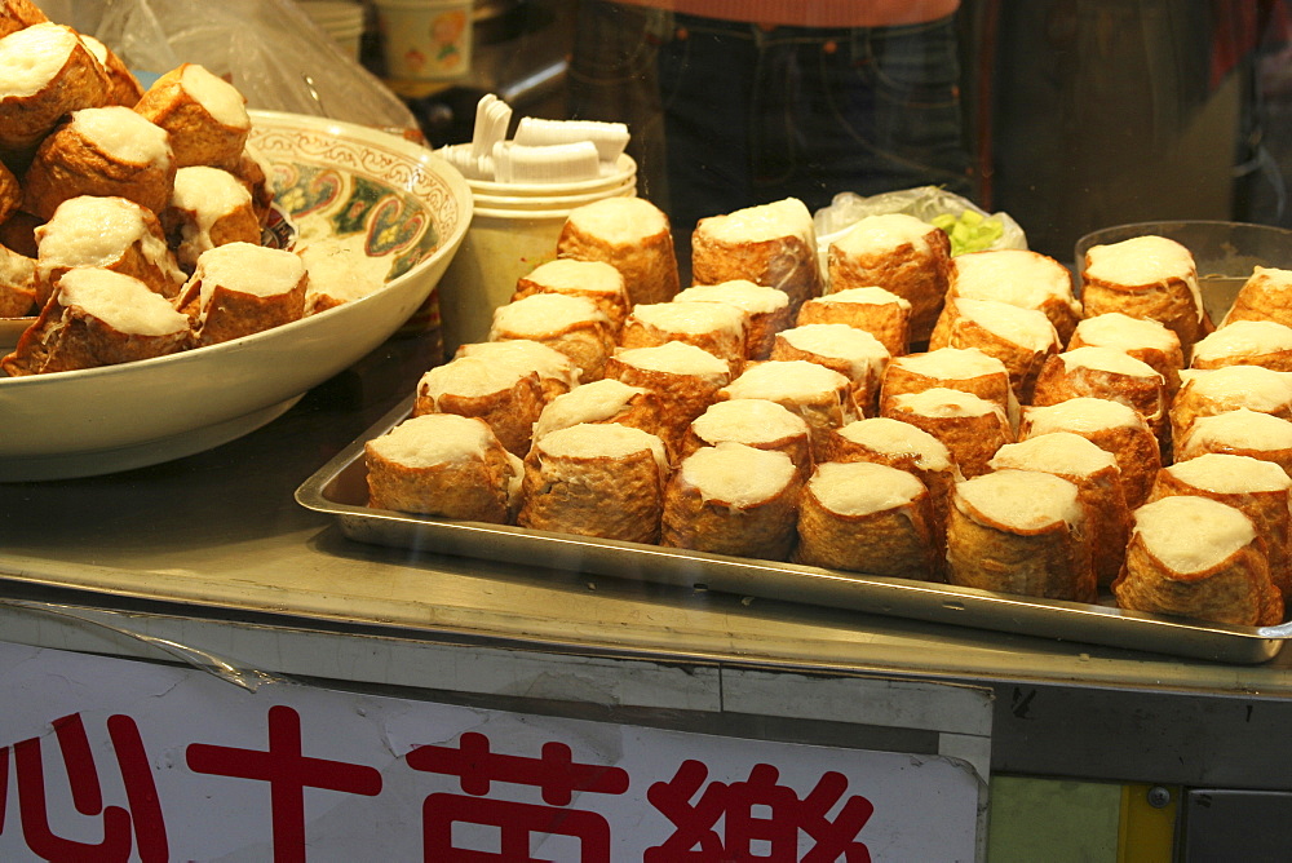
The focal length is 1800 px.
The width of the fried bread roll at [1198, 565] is 6 cm.
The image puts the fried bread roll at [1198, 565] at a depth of 62 cm.
